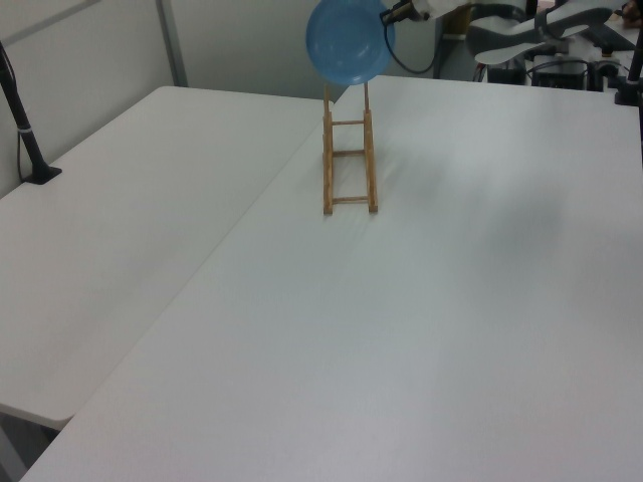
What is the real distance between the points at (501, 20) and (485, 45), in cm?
4.9
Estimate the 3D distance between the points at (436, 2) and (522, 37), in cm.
17.4
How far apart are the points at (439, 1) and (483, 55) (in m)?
0.126
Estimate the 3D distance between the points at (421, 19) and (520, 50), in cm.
22.5
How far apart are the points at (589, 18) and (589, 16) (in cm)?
0.4
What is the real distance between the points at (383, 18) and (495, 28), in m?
0.262
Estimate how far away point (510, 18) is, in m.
1.078
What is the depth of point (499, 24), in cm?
107.5
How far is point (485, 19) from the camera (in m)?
1.086
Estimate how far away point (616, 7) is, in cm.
96.5
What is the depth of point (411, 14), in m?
1.206
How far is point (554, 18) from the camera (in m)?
1.002
